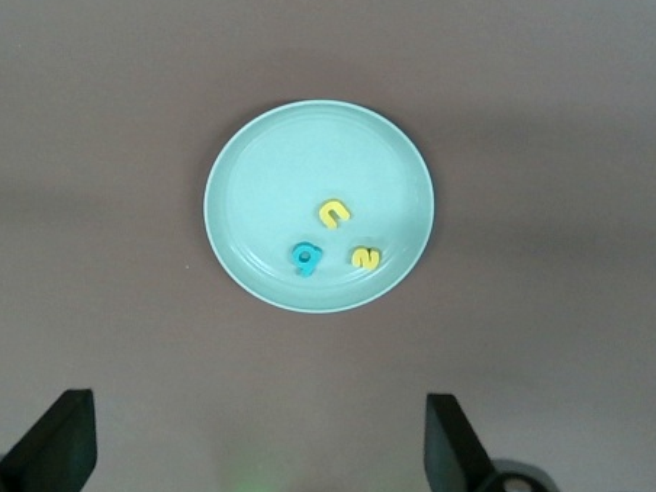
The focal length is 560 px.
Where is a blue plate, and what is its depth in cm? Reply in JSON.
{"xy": [304, 156], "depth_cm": 48.7}
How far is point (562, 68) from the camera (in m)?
0.464
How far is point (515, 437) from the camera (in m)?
0.609
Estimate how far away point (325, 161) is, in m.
0.488
